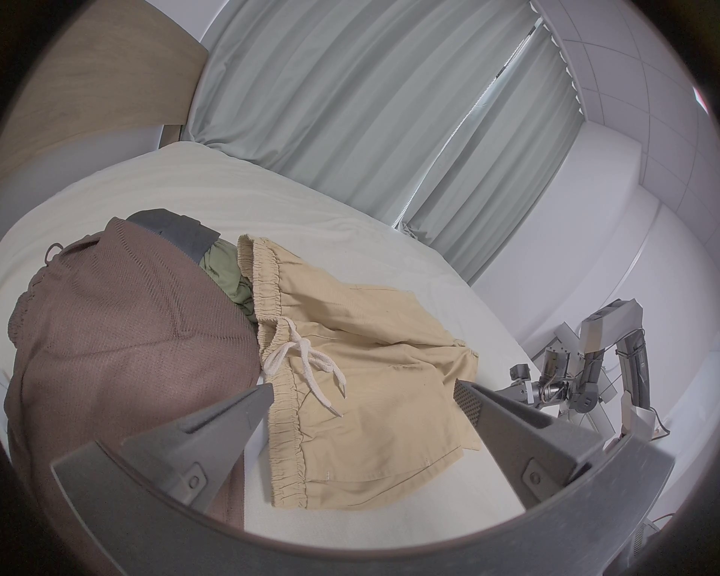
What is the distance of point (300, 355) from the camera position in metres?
0.20

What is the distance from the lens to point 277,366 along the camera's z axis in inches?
6.64

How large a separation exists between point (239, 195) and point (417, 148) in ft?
3.58

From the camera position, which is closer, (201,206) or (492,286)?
(201,206)

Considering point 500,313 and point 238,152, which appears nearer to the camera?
point 238,152

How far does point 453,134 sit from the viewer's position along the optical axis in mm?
1008

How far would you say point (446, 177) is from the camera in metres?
1.21

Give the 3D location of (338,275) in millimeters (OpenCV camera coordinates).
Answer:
(-48, -29, 431)

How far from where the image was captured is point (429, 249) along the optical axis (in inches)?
58.89

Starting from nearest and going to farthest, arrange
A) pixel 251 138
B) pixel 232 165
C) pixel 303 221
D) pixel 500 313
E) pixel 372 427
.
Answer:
pixel 372 427, pixel 303 221, pixel 232 165, pixel 251 138, pixel 500 313

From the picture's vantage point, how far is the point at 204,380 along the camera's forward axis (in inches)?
4.64

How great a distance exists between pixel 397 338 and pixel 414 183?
1.25m

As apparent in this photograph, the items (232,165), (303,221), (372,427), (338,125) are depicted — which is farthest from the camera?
(338,125)

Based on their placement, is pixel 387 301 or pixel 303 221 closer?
pixel 387 301

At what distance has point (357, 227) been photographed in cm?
83.9

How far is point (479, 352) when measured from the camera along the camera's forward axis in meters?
0.51

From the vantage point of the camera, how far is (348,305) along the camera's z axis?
23.2cm

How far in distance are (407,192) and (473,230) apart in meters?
0.82

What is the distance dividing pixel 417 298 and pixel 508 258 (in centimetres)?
193.6

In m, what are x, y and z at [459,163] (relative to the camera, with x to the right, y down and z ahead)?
(0.706, -0.879, 1.135)

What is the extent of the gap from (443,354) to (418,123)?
126.4 cm

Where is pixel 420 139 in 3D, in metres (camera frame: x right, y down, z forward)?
(0.373, -0.918, 0.992)

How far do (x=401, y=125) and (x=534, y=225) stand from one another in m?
1.78
